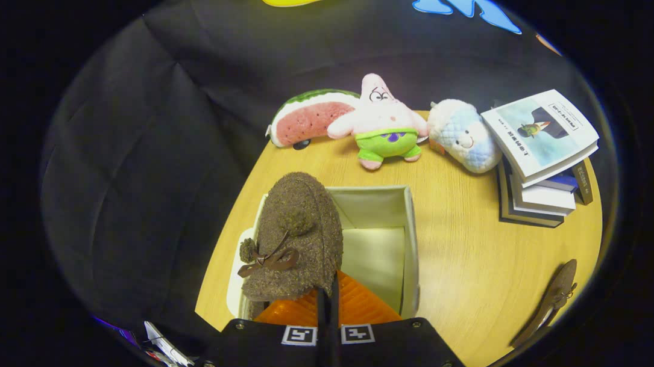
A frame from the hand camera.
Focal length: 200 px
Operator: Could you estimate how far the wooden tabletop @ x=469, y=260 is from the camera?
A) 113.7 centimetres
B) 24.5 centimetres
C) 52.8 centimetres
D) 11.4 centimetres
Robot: B
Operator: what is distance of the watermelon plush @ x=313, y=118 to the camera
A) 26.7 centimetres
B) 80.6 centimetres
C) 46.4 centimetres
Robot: C
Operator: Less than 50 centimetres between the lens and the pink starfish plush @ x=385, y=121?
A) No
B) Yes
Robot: B
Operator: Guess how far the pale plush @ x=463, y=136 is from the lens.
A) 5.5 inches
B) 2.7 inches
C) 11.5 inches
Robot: C
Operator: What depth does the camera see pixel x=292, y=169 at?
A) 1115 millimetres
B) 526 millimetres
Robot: B
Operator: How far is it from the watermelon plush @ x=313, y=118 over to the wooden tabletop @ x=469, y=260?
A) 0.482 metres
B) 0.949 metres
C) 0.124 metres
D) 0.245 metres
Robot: A
